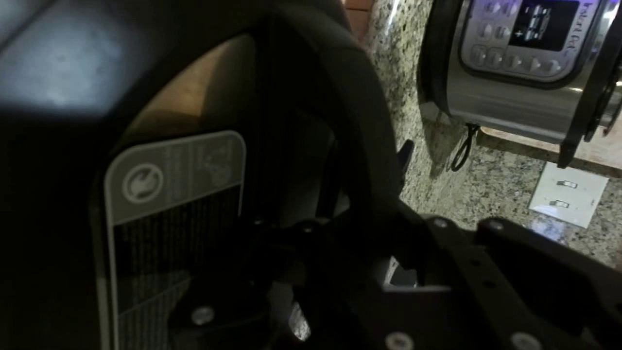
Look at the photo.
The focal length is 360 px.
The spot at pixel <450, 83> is 46 millimeters above the work surface.
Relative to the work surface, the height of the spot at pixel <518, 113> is 125 millimeters.
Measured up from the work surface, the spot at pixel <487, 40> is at 79 millimeters.
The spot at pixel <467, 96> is 67 millimeters above the work surface.
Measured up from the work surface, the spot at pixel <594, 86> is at 182 millimeters.
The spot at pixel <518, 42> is 110 millimeters above the work surface.
